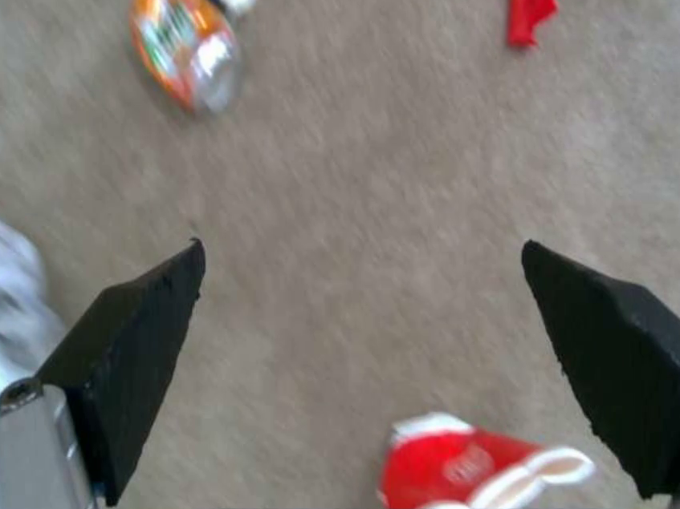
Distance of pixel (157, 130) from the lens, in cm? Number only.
40

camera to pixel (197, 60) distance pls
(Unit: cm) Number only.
38

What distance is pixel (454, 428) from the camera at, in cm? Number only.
38

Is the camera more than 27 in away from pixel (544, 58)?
nope

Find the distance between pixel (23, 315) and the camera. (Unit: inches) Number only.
11

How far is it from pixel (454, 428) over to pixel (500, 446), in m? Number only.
0.05

